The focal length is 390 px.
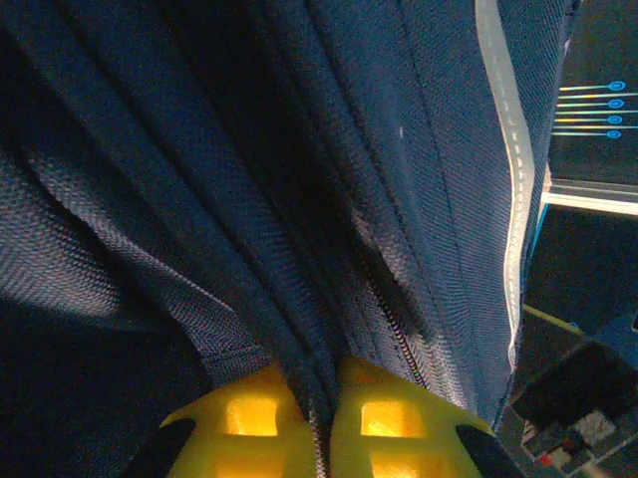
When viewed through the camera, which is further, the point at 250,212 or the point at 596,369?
the point at 596,369

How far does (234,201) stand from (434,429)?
51 millimetres

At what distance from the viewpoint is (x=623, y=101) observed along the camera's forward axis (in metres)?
0.527

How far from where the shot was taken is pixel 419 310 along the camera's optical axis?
96mm

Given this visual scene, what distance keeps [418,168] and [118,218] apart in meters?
0.062

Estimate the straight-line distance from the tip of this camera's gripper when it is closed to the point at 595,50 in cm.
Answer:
57.0

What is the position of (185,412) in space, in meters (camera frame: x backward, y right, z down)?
(-0.066, -0.023, 0.030)

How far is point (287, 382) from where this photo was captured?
76 mm

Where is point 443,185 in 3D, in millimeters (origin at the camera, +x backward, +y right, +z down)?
(-93, 30, -13)

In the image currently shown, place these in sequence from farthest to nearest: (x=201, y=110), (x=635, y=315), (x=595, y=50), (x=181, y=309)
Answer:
(x=635, y=315) → (x=595, y=50) → (x=181, y=309) → (x=201, y=110)

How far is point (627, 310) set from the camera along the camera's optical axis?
2.150ft

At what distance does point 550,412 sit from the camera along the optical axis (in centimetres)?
21.1

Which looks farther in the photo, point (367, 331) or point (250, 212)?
point (367, 331)

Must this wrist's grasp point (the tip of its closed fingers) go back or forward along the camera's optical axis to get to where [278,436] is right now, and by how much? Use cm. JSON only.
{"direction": "back", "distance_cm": 3.3}

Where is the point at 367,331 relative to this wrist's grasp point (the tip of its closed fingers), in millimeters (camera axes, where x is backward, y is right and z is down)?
(-5, 11, -11)

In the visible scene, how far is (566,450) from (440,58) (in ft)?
0.699

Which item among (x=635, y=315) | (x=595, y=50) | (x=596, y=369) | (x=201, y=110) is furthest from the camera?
(x=635, y=315)

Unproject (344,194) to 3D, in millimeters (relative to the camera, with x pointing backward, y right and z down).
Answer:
(-77, 5, -9)

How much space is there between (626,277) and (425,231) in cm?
78.0

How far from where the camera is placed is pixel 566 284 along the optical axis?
71.8 centimetres

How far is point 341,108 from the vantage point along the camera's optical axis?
0.219 feet

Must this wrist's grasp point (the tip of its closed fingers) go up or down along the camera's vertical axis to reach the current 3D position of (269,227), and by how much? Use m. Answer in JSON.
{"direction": "up", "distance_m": 0.036}

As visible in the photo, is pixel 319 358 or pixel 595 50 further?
pixel 595 50

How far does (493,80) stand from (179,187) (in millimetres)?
78

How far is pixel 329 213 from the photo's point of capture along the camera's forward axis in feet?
0.270

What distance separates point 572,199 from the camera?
0.744 metres

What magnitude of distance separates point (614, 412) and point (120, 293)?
229 millimetres
